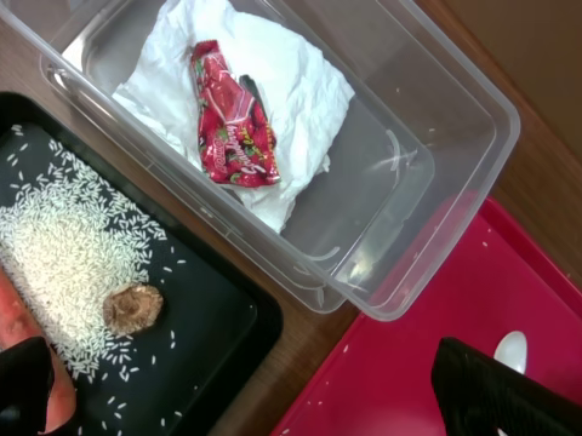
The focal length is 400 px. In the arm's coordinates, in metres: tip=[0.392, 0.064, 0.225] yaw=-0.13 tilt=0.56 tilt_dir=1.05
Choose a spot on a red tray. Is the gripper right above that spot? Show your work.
Red tray: pixel (500, 291)
Going straight down, the gripper lands at: (177, 276)
Gap right in the picture ≈ 0.322 m
Gap up in the picture ≈ -0.020 m
Picture right, in the arm's axes = (cos(yaw), sin(yaw)) = (cos(-0.13), sin(-0.13)) = (0.992, -0.130)
Picture up, in the arm's axes = (-sin(yaw), cos(yaw)) = (0.130, 0.992)
Move = gap right * picture right + gap up * picture up = 0.322 * (0.992, -0.130) + (-0.020) * (0.130, 0.992) = (0.317, -0.062) m
New position = tip + move = (0.392, 0.064) + (0.317, -0.062) = (0.709, 0.002) m
Length of the move = sqrt(0.317^2 + (-0.062)^2) = 0.323 m
Lined up (within 0.02 m)? 0.323 >= 0.02, so no
